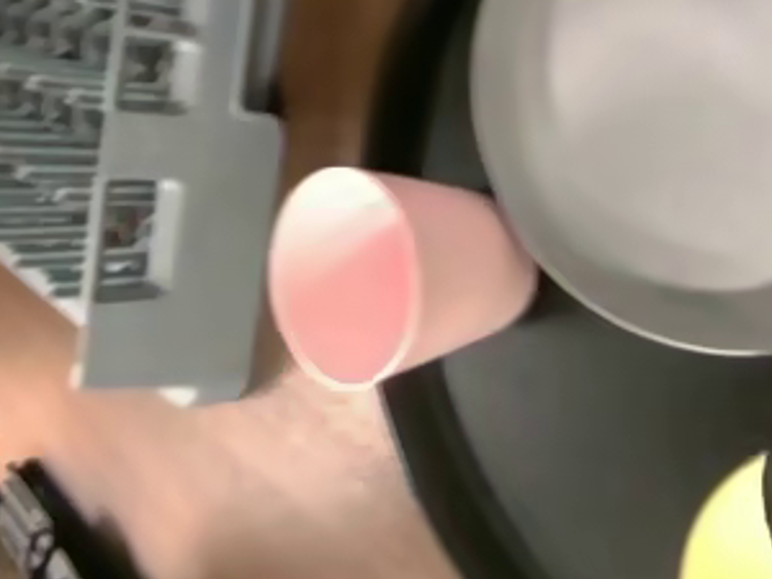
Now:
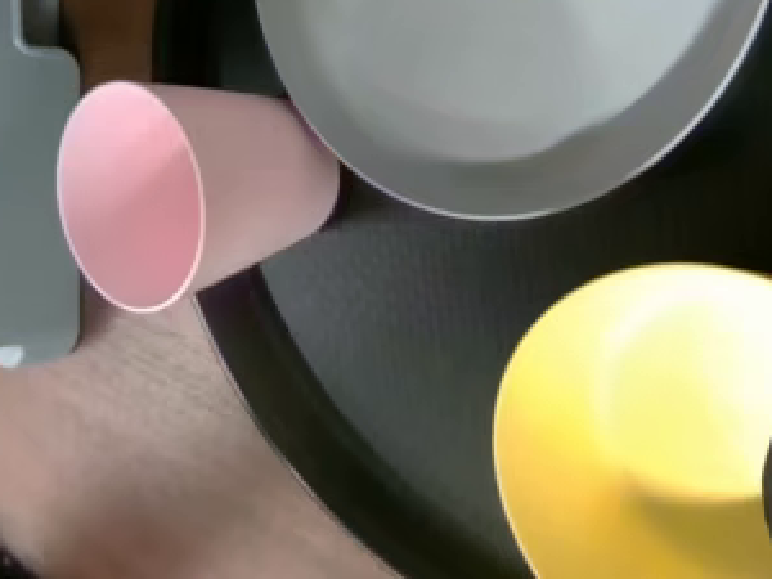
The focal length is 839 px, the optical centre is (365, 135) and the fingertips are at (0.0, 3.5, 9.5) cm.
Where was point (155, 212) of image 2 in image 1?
[363, 293]
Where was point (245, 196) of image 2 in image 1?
[451, 291]
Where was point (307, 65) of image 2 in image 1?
[518, 169]
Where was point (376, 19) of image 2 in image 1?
[591, 132]
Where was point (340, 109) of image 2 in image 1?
[546, 215]
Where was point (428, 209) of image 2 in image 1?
[625, 327]
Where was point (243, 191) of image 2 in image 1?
[449, 285]
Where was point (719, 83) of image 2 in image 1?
out of view
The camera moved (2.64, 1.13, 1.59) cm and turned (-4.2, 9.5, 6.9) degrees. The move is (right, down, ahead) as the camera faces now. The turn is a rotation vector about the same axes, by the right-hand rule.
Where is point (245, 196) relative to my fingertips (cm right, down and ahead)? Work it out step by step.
Match in image 1: (451, 291)
Lens distortion: small
With the camera's turn undone = (451, 291) rotated by (4.2, -9.5, -6.9) degrees = (326, 225)
Disparity in x = 326 - 245 = 81 px
Pixels from centre = 326 - 365 = -39 px
Depth = (focal length * move right - pixels from centre * move ahead) / disparity = (839 * 2.64 - (-39) * 1.59) / 81 = (2214.96 - (-62.01)) / 81 = 2276.97 / 81 = 28.1 cm
Right of the camera = (x - centre x) * depth / focal length = (245 - 365) * 28.1 / 839 = -4.0 cm
Down from the camera = (y - centre y) * depth / focal length = (196 - 135) * 28.1 / 839 = 2.0 cm
From the fingertips = (right, down, depth) - fingertips = (-4.0, 2.0, 28.1) - (0.0, 3.5, 9.5) = (-4.0, -1.5, 18.6) cm
Between the fingers? no
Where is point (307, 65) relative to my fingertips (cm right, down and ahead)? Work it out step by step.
Match in image 1: (518, 169)
Lens distortion: small
With the camera's turn undone = (518, 169) rotated by (4.2, -9.5, -6.9) degrees = (377, 97)
Disparity in x = 377 - 307 = 70 px
Pixels from centre = 377 - 365 = 12 px
Depth = (focal length * move right - pixels from centre * move ahead) / disparity = (839 * 2.64 - 12 * 1.59) / 70 = (2214.96 - 19.08) / 70 = 2195.88 / 70 = 31.4 cm
Right of the camera = (x - centre x) * depth / focal length = (307 - 365) * 31.4 / 839 = -2.2 cm
Down from the camera = (y - centre y) * depth / focal length = (65 - 135) * 31.4 / 839 = -2.6 cm
From the fingertips = (right, down, depth) - fingertips = (-2.2, -2.6, 31.4) - (0.0, 3.5, 9.5) = (-2.2, -6.1, 21.9) cm
Between the fingers? no
